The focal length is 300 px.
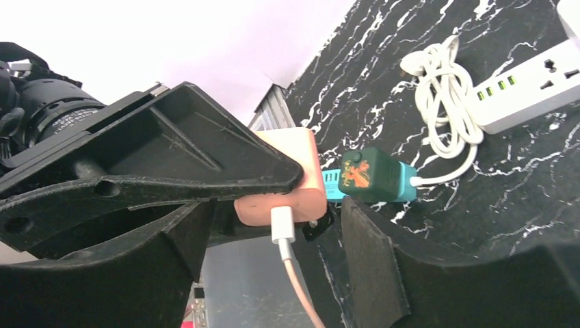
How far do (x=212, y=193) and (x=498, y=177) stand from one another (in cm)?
33.4

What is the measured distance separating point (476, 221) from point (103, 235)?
1.178 ft

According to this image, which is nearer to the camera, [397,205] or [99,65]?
[397,205]

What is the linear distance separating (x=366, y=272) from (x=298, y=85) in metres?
0.634

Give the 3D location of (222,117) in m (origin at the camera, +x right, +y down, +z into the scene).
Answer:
(-0.034, -0.025, 0.147)

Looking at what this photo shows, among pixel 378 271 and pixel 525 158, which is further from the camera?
pixel 525 158

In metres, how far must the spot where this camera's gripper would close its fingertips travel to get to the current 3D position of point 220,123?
0.048

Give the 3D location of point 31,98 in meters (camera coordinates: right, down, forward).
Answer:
(-0.164, -0.043, 0.185)

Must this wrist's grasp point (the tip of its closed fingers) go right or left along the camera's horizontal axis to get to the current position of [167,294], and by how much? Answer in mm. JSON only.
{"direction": "left", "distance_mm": 31}

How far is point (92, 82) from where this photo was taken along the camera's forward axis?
63.2 centimetres

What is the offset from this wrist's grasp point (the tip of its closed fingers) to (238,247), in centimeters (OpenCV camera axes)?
(-11.9, 17.8, 57.4)

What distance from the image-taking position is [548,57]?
0.962ft

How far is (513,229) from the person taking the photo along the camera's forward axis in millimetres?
306

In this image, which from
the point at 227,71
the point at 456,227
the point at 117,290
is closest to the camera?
the point at 117,290

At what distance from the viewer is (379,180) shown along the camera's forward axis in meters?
0.355

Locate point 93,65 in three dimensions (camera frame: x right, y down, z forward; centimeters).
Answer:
(-40.8, -21.1, 60.7)

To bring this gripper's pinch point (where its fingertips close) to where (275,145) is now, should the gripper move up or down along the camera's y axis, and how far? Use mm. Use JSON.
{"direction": "up", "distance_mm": 28}

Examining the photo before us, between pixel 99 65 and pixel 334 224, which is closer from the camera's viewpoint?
pixel 334 224

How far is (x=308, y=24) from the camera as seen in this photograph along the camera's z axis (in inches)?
26.48

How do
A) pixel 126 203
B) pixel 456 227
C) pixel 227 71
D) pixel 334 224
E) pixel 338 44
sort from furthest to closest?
pixel 227 71 → pixel 338 44 → pixel 334 224 → pixel 456 227 → pixel 126 203

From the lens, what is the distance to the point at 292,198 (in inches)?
5.23

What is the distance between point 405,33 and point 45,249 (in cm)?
52.4

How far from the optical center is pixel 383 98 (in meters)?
0.484

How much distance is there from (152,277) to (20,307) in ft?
0.125

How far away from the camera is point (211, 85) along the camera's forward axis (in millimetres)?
718

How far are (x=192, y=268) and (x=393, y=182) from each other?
306mm

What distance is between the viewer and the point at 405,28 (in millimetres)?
482
